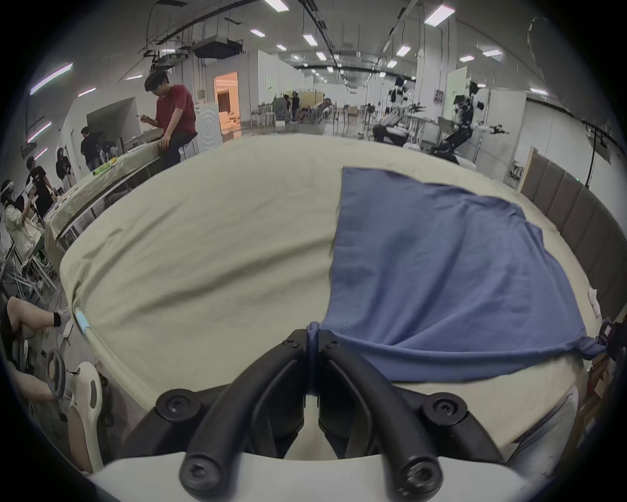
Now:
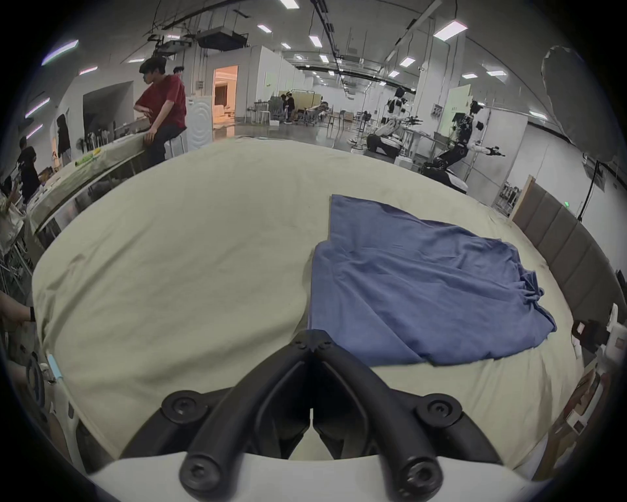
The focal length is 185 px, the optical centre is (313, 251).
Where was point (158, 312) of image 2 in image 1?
[205, 246]
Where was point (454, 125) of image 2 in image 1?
[455, 107]
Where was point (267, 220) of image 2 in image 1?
[292, 184]
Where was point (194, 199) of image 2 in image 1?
[226, 178]
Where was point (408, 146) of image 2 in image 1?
[414, 134]
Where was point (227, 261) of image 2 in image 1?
[263, 209]
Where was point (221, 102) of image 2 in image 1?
[225, 109]
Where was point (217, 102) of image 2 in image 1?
[220, 109]
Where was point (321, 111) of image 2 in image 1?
[325, 108]
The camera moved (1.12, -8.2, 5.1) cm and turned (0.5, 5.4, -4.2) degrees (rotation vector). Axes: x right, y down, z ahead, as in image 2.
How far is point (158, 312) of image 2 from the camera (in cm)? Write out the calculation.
Same point in image 1: (205, 246)
Lens distortion: too large to triangulate
Estimated depth ≈ 14.8 cm
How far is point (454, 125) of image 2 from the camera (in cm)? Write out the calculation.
Same point in image 1: (455, 107)
Lens distortion: too large to triangulate
Estimated depth ≈ 171.2 cm
